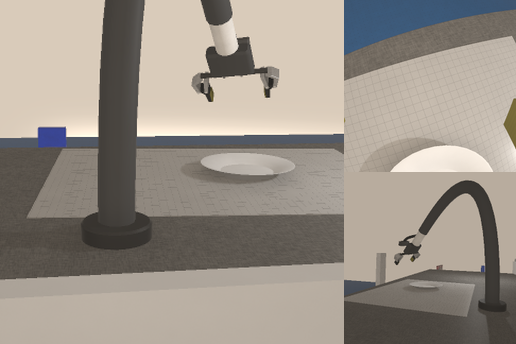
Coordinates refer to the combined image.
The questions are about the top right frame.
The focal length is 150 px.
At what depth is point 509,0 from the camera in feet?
4.765

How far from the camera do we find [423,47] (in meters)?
0.235

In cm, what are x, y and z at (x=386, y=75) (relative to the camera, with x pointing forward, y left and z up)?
(21.4, 6.3, 1.5)

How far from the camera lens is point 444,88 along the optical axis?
0.224m

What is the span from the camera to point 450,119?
0.215 metres

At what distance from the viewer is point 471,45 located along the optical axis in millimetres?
249

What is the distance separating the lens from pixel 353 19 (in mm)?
1078

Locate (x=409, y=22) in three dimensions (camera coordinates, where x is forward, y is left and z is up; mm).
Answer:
(1144, 166, 516)

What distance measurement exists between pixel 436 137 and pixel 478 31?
0.200 meters

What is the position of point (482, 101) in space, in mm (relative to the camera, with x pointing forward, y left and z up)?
(229, -83, -25)

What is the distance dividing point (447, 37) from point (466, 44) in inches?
1.40

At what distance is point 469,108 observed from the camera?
0.223 metres

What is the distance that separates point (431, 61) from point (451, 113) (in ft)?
0.274

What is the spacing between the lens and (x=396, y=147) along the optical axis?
0.194 metres

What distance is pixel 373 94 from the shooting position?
0.673 feet
